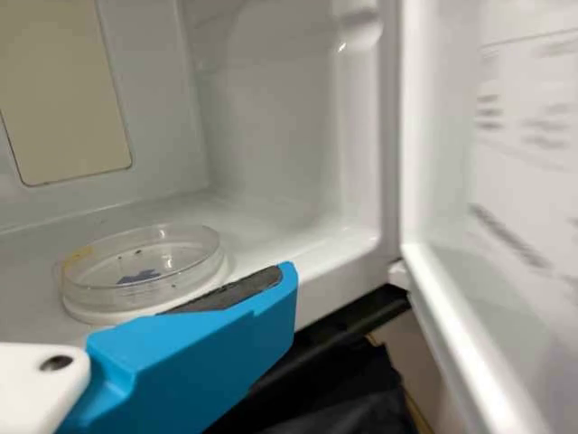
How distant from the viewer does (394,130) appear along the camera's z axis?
0.734 ft

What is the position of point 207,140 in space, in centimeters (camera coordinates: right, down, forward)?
(-8.2, -7.6, 41.1)

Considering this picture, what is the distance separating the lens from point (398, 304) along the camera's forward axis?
0.821ft

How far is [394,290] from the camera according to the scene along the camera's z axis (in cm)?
25.9

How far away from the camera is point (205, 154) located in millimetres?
415

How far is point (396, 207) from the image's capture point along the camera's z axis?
242 millimetres

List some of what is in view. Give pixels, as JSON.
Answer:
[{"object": "clear petri dish", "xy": [149, 275]}]

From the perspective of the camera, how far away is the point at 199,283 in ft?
0.773

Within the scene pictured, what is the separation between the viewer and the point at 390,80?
0.710 ft

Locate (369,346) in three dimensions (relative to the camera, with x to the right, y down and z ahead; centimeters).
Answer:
(4.9, 7.9, 24.6)

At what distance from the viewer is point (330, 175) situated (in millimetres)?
274
